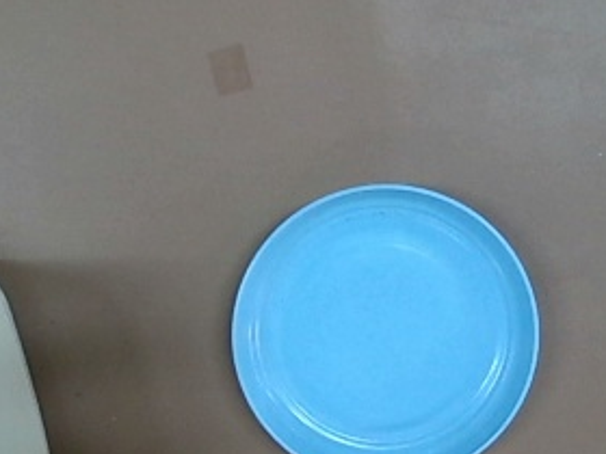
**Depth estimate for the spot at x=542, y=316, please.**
Somewhere near 56.1cm.

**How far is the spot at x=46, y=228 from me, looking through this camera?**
It's roughly 56.6cm from the lens.

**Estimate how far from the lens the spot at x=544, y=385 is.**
I'd estimate 56.4cm.

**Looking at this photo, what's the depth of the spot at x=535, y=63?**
Depth: 55.2cm.

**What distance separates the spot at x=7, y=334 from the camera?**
Roughly 54.0cm.

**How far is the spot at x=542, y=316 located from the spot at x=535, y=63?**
Straight line: 16.7cm.

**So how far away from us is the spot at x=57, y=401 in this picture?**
Its depth is about 57.3cm.

